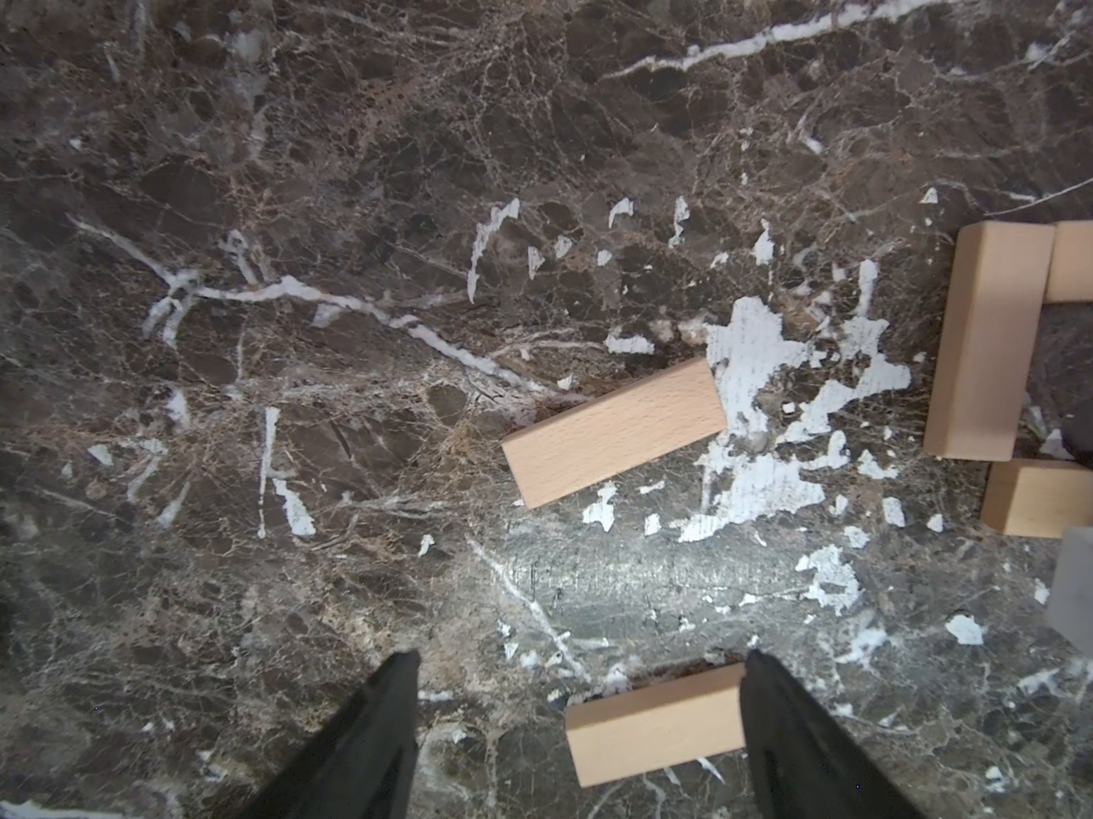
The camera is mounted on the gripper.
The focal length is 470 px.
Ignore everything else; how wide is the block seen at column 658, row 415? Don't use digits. Three centimetres.
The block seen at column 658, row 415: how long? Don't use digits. Nine centimetres.
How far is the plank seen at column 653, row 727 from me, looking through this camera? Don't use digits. Twenty-one centimetres.
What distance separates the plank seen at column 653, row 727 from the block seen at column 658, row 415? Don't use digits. Thirteen centimetres.
